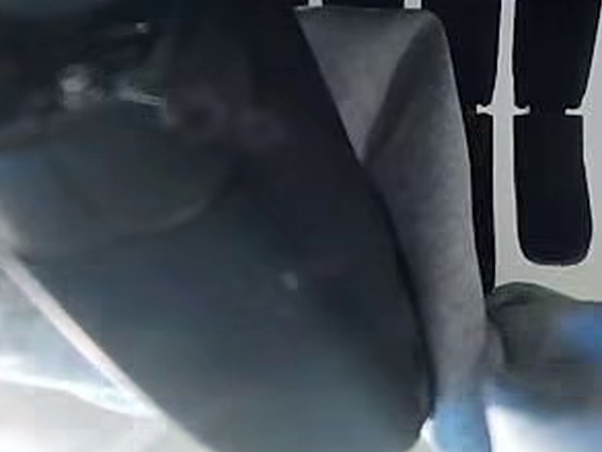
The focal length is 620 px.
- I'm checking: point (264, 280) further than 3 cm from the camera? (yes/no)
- yes
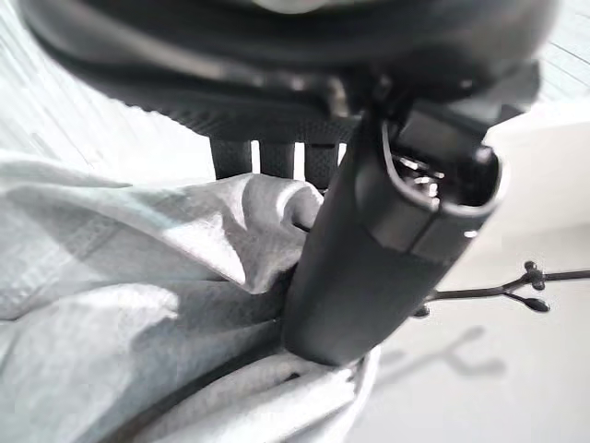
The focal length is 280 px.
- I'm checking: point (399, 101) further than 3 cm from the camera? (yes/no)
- yes
